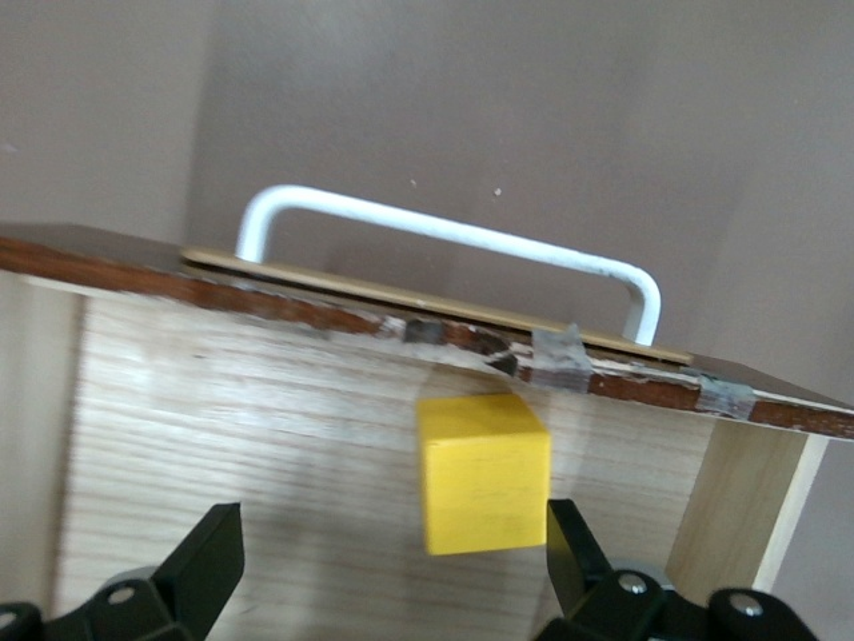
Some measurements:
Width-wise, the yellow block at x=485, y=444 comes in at 5 centimeters.
